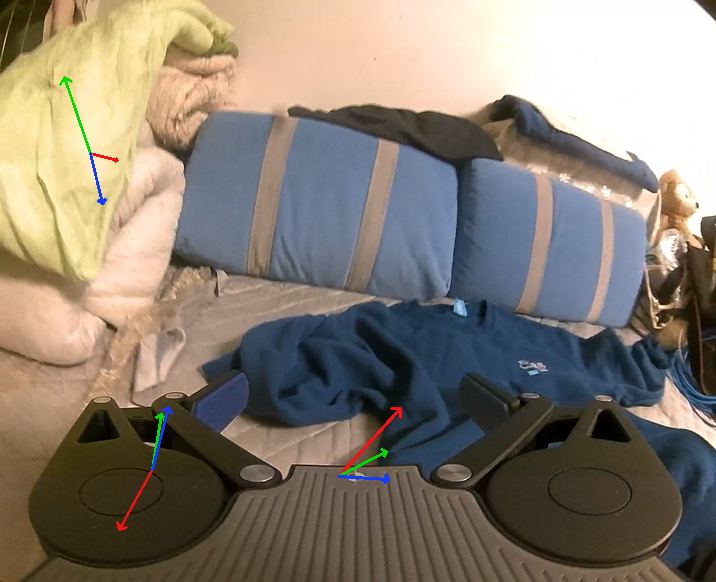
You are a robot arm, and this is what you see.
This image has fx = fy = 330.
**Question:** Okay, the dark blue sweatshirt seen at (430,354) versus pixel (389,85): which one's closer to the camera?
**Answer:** the dark blue sweatshirt seen at (430,354)

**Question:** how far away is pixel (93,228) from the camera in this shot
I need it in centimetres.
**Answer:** 26 centimeters

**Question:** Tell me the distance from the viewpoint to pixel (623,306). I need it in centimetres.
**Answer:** 64 centimeters

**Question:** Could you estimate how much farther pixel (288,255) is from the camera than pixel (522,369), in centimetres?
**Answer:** 10 centimeters

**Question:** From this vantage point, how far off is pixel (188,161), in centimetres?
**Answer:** 52 centimeters

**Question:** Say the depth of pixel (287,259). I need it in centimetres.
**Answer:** 58 centimeters

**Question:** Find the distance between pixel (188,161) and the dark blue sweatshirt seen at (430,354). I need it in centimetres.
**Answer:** 54 centimeters

